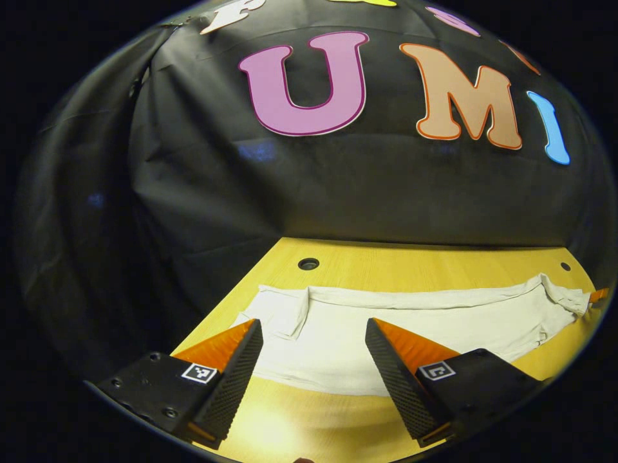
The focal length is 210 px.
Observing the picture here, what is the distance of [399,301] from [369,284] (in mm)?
92

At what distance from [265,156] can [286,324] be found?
0.433 metres

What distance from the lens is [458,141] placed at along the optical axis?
0.319 meters

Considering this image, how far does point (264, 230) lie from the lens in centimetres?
62.1

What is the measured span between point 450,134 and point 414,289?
38.7 cm

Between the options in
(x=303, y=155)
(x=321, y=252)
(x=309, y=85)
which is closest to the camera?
(x=309, y=85)

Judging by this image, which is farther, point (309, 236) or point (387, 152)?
point (309, 236)

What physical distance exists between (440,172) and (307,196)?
13.02 inches

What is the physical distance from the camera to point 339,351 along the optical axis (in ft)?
0.850

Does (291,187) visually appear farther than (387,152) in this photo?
Yes

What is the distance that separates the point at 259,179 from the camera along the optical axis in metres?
0.523

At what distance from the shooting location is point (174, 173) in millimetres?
510

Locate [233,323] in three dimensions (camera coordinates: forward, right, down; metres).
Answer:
(0.337, -0.145, 0.197)

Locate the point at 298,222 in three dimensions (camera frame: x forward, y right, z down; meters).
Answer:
(0.580, -0.030, -0.030)

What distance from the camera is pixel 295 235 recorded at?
24.42 inches

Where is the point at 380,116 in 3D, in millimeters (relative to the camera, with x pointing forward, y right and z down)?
(349, 146, -276)

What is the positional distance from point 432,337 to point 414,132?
1.454 ft

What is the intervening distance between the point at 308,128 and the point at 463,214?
43.8 centimetres

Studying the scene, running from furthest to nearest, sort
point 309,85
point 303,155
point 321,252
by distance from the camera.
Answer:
point 321,252
point 303,155
point 309,85

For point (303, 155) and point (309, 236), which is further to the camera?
point (309, 236)

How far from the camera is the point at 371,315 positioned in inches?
12.54

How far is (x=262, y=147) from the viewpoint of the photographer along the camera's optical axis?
1.532 ft

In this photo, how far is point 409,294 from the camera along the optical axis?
332mm
